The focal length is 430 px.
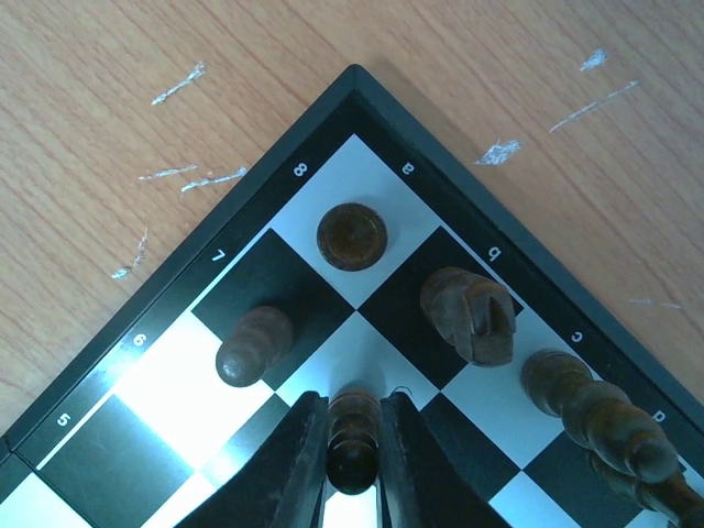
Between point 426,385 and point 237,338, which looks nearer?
point 237,338

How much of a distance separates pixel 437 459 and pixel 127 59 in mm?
136

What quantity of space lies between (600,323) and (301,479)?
0.303ft

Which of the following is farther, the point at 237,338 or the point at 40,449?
the point at 40,449

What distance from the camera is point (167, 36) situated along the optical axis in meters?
0.127

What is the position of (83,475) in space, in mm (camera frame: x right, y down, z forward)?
(-75, 59, 119)

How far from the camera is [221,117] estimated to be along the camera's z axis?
128 mm

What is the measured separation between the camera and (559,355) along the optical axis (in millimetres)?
109

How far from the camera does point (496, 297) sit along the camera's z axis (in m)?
0.078

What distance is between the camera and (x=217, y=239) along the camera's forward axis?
0.374 ft

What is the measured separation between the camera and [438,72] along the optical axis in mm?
126

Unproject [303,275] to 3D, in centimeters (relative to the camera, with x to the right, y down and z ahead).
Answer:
(-1.3, 0.3, 11.4)

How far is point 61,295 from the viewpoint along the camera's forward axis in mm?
132

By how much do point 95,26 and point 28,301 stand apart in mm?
86

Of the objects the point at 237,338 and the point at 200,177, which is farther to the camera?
the point at 200,177

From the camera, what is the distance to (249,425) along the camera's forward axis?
117 millimetres

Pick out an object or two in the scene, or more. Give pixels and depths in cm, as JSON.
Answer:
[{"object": "dark knight", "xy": [471, 312], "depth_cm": 7.8}, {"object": "dark rook", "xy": [352, 237], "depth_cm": 8.4}, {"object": "dark pawn", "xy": [253, 347], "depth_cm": 9.1}]

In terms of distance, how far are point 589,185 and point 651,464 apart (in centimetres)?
8.1
